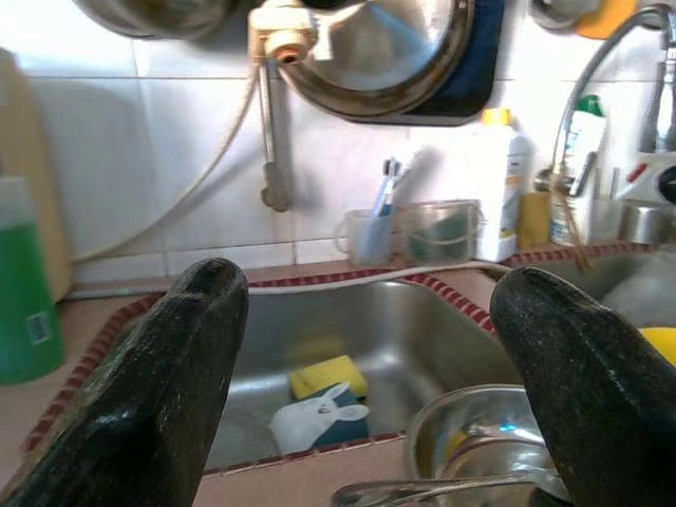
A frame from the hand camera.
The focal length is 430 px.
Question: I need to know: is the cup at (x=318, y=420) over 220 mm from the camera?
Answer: Yes

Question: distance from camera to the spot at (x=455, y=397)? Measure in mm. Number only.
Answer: 288

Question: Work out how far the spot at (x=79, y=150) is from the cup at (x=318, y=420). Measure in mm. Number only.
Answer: 457

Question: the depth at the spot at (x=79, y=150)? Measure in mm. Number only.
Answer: 557

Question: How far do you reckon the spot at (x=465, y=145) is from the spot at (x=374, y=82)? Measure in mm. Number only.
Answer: 188

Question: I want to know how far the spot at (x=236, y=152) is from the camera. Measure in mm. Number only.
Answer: 608

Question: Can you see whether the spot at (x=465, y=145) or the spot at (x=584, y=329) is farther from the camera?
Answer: spot at (x=465, y=145)

